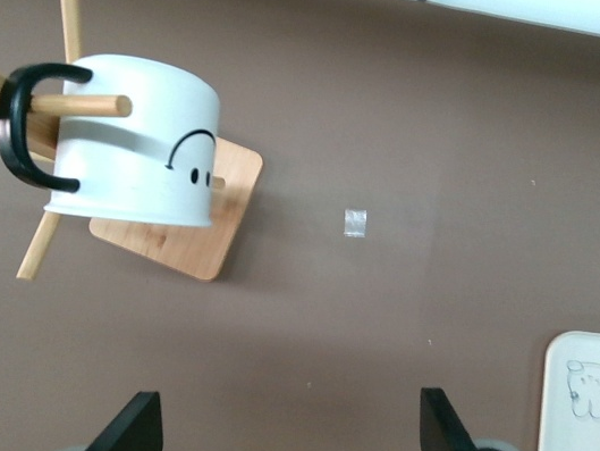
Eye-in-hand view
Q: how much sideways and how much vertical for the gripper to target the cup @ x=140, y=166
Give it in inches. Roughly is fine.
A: 3 inches left; 4 inches up
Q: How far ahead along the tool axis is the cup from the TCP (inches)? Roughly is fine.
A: 3 inches
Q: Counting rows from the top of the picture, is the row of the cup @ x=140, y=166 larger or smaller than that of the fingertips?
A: smaller
